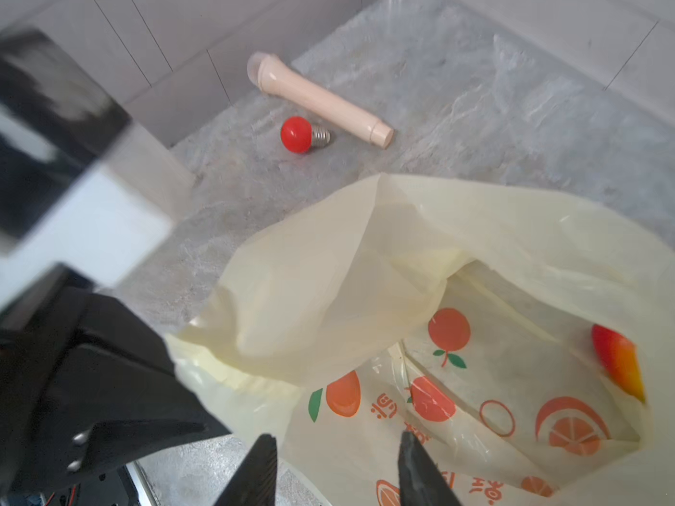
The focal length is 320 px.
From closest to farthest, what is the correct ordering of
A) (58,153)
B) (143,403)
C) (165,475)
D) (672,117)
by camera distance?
(58,153) < (143,403) < (165,475) < (672,117)

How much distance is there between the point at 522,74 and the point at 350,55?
0.847 feet

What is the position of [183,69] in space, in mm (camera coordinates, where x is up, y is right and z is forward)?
(253, -228, 482)

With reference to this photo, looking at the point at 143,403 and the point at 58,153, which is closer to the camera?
the point at 58,153

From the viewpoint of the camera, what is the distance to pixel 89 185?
0.068 meters

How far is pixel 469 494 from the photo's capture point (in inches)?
10.51

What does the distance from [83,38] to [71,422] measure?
1.501 feet

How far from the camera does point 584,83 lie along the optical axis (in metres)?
0.464

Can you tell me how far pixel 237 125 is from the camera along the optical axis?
48.7 cm

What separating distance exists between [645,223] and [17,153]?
1.716ft

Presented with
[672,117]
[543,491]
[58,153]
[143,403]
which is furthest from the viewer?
[672,117]

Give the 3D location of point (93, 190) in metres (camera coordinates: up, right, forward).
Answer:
(0.012, -0.052, 0.068)

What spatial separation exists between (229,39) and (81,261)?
1.735 ft

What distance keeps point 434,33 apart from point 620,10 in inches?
9.04

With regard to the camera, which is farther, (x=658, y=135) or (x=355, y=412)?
(x=658, y=135)

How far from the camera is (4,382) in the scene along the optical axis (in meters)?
0.095

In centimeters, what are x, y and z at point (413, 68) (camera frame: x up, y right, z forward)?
(26.3, 11.6, 50.5)

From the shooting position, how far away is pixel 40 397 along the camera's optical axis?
0.098 m

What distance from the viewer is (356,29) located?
53.4 cm

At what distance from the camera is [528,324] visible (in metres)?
0.351

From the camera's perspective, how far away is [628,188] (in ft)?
1.307

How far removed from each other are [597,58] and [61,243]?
0.601m

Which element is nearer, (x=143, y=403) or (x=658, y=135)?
(x=143, y=403)
